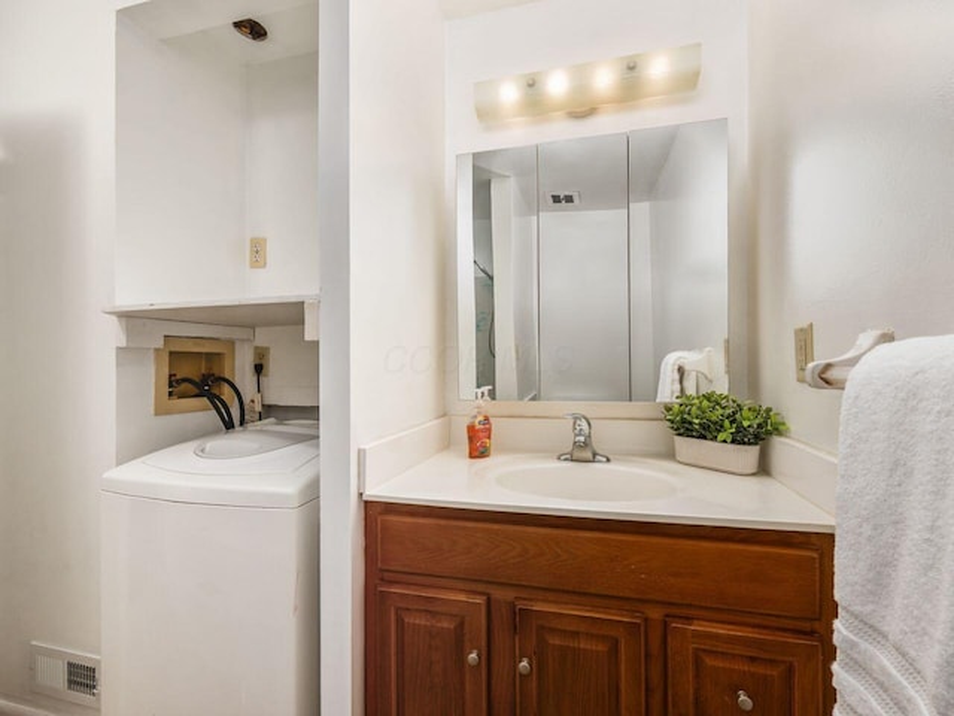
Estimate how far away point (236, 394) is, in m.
1.58
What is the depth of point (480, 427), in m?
1.41
